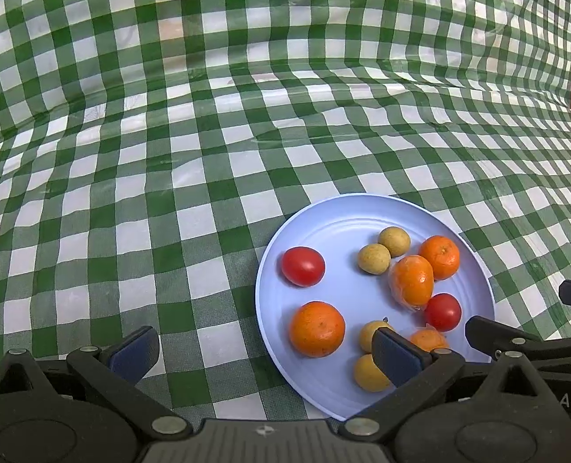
Q: What depth would a depth sensor at the camera report for the point at (35, 152)?
A: around 32.8 centimeters
Q: What depth would a depth sensor at the camera report for the point at (399, 146)?
A: around 36.7 centimeters
Q: What depth would a depth sensor at the camera report for the light blue plate at (374, 214)?
A: around 29.2 centimeters
